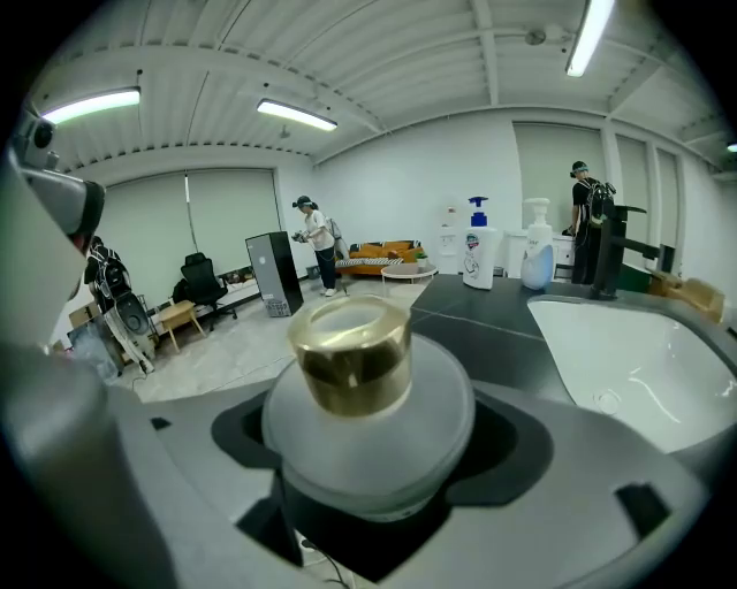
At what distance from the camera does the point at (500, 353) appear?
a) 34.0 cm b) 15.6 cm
b
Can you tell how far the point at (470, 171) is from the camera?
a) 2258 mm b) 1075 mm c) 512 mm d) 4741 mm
a
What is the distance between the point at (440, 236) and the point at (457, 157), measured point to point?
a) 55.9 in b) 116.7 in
a
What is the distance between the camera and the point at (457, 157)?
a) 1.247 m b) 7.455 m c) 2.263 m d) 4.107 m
c
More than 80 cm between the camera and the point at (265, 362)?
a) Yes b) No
a
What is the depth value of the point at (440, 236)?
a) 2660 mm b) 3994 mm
a
